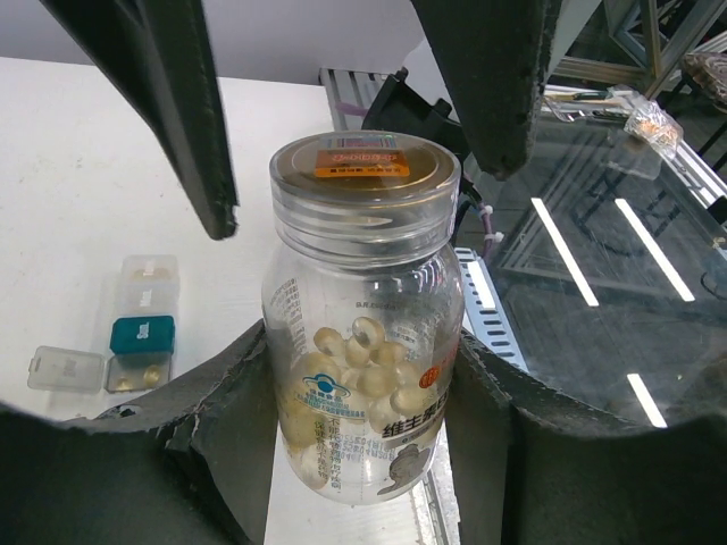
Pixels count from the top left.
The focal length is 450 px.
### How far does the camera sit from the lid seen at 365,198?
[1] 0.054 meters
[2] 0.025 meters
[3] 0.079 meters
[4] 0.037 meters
3

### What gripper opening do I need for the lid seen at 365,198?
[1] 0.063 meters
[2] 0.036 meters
2

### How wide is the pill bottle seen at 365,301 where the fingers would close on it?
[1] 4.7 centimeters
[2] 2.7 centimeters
1

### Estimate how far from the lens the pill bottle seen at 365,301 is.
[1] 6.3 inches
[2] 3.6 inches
2

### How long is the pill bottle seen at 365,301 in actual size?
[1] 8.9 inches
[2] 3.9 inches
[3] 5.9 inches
2

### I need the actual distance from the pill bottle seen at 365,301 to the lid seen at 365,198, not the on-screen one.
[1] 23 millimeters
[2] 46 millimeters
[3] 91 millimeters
1

